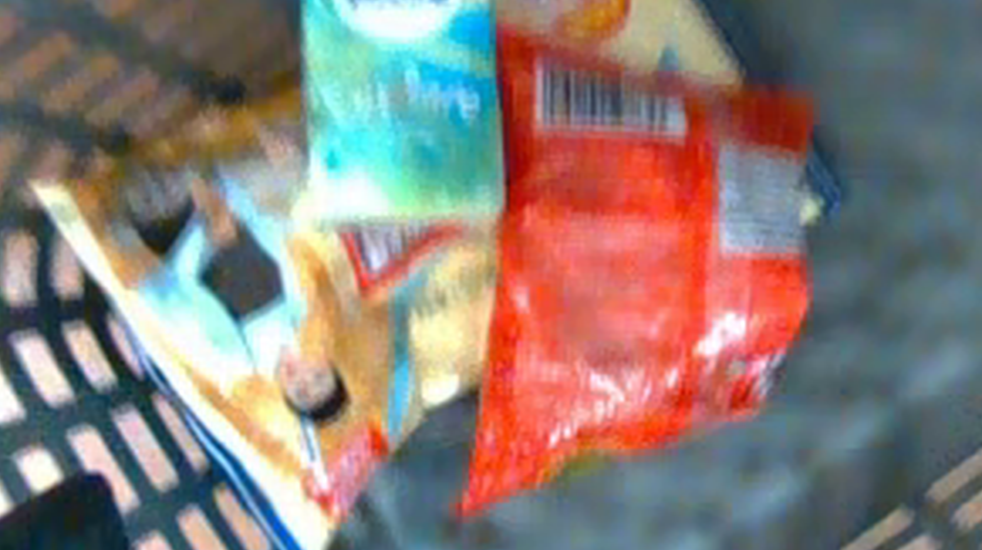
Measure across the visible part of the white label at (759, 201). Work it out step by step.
Physical size ≈ 3.2 cm
Edges: (759, 150), (759, 254)
Size in the image = 254 - 150 = 104 px
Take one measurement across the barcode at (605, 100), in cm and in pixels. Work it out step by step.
Physical size ≈ 4.1 cm
Edges: (542, 95), (683, 108)
Size in the image = sqrt((683 - 542)^2 + (108 - 95)^2) = 142 px
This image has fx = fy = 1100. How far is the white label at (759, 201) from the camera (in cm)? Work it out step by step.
Depth = focal length * physical size / size in the image = 1100 * 3.2 / 104 = 33.8 cm
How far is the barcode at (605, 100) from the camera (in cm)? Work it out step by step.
Depth = focal length * physical size / size in the image = 1100 * 4.1 / 142 = 31.8 cm
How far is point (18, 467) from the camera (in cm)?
27.2
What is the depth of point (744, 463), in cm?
37.1
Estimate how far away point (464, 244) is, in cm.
35.3
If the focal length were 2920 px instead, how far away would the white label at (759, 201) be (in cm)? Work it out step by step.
Depth = focal length * physical size / size in the image = 2920 * 3.2 / 104 = 89.8 cm
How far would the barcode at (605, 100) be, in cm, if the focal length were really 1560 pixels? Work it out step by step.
Depth = focal length * physical size / size in the image = 1560 * 4.1 / 142 = 45.0 cm
